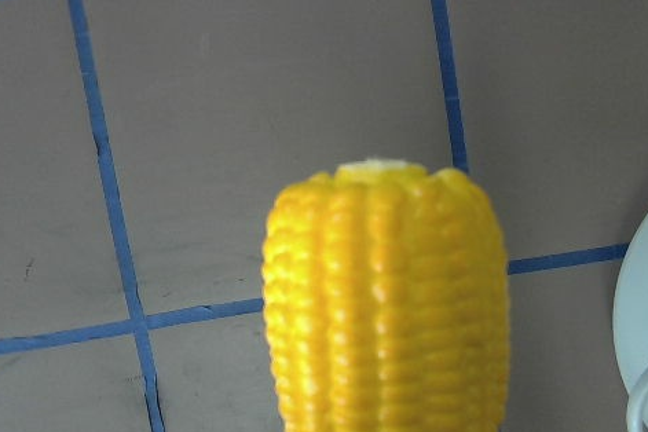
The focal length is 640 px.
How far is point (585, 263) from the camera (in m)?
0.44
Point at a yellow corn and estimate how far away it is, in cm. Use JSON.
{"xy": [384, 273], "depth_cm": 11.4}
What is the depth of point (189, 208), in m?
0.44
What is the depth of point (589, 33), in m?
0.42
